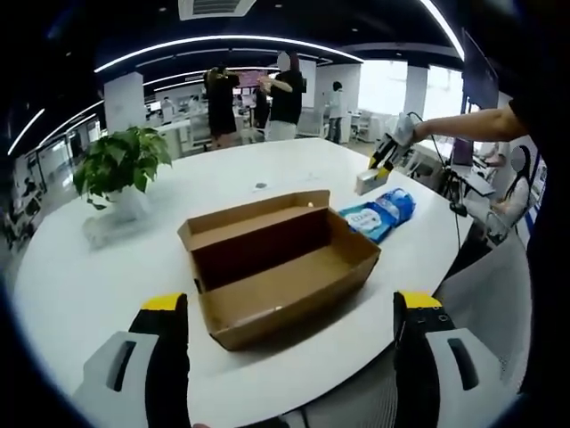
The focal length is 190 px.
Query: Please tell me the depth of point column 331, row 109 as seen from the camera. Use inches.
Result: Point column 331, row 109 sits about 137.2 in away.
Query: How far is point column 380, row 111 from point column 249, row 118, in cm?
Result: roughly 388.3 cm
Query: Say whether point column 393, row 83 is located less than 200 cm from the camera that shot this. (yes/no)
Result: no
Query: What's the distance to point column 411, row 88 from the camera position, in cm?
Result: The camera is 349.1 cm from point column 411, row 88.
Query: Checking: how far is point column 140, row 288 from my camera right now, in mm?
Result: Roughly 281 mm.
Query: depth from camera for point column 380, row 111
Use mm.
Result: I'd estimate 4516 mm.
